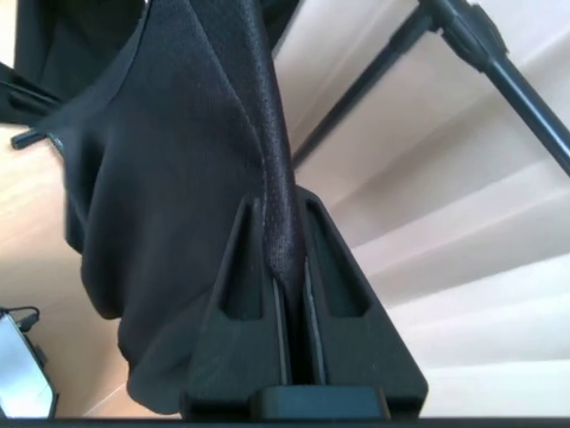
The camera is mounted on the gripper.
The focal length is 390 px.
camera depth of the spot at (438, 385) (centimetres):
98.8
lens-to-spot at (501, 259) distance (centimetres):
69.2
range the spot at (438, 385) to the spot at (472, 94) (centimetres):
73.0
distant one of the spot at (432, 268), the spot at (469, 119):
spot at (432, 268)
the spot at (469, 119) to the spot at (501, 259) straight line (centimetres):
25.2
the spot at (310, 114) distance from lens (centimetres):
86.2
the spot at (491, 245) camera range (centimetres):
69.5
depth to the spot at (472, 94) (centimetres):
59.8
